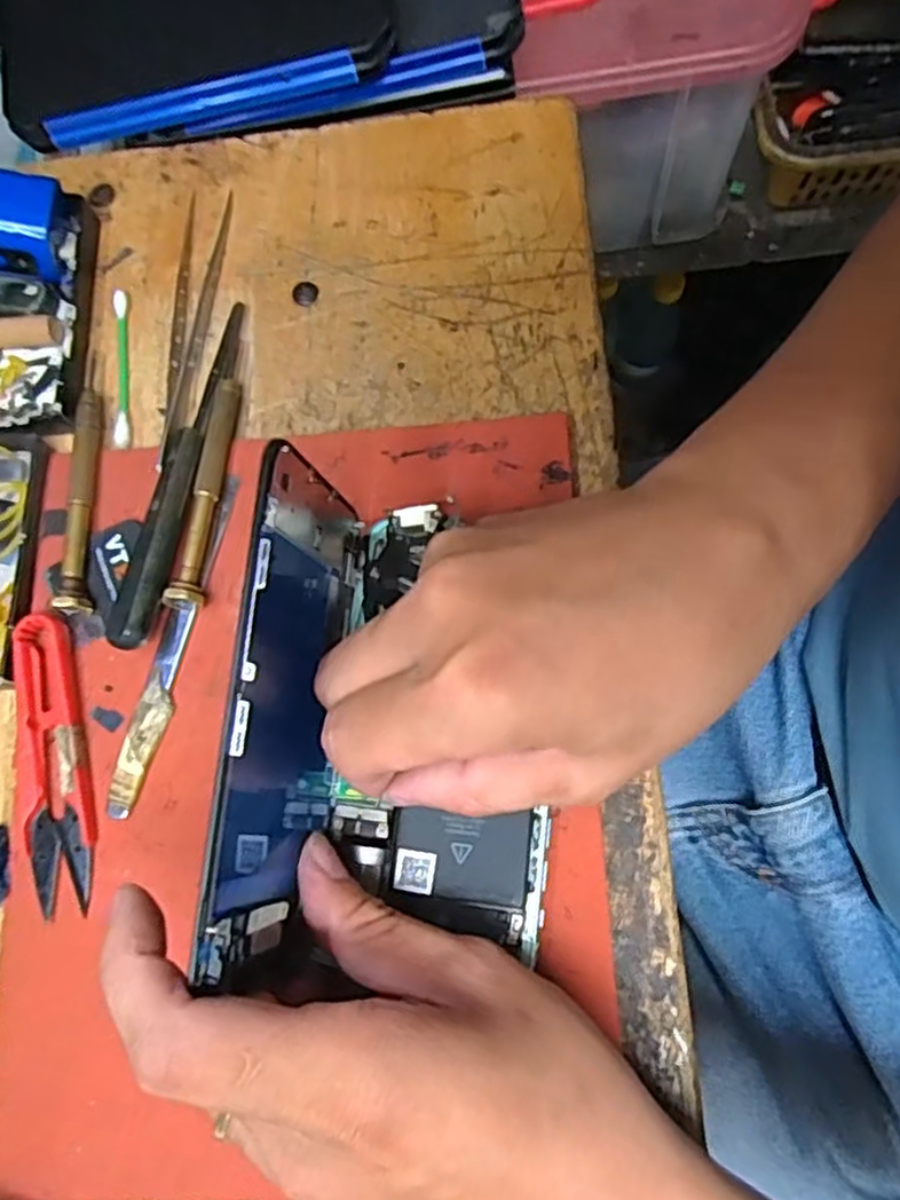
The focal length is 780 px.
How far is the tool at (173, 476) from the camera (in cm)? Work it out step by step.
Edges: (240, 302), (121, 650)
Actual size across the line of sight ~ 13.7 cm
Apparent size = sqrt((240 - 121)**2 + (650 - 302)**2) = 368 px
Depth = focal length * actual size / apparent size = 780 * 13.7 / 368 = 29.0 cm
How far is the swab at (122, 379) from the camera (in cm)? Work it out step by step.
Edges: (122, 290), (122, 449)
Actual size across the line of sight ~ 6.4 cm
Apparent size = 449 - 290 = 159 px
Depth = focal length * actual size / apparent size = 780 * 6.4 / 159 = 31.4 cm
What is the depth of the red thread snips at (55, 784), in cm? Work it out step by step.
Edges: (49, 611), (84, 914)
Actual size across the line of sight ~ 10.5 cm
Apparent size = sqrt((84 - 49)**2 + (914 - 611)**2) = 305 px
Depth = focal length * actual size / apparent size = 780 * 10.5 / 305 = 26.9 cm
